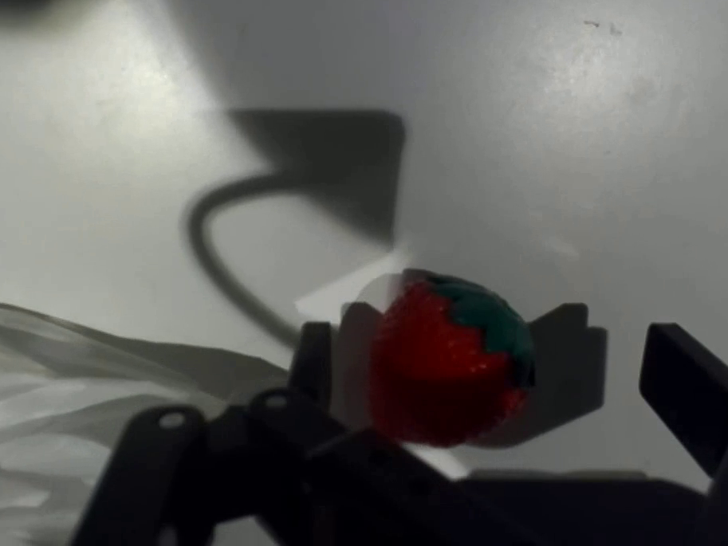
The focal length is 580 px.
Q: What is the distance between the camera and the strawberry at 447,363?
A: 14.9 centimeters
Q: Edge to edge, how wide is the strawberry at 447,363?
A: 4.4 centimeters
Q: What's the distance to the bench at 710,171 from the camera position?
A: 17.8 centimeters
